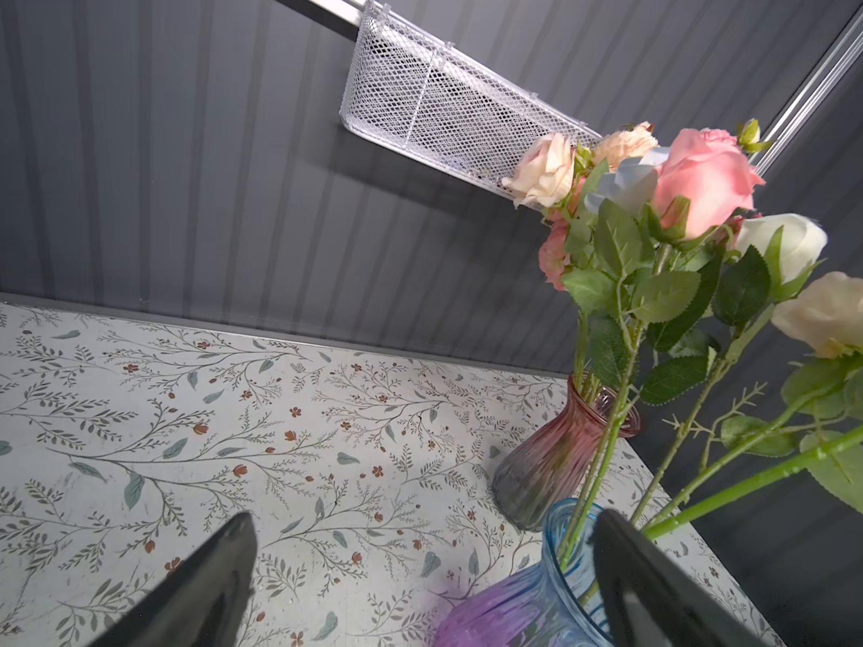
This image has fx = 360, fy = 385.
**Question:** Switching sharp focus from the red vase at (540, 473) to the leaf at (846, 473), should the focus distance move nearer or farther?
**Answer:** nearer

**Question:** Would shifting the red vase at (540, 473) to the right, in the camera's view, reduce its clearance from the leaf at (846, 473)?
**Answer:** yes

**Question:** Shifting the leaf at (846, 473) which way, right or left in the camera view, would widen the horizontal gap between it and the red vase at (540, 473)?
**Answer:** right

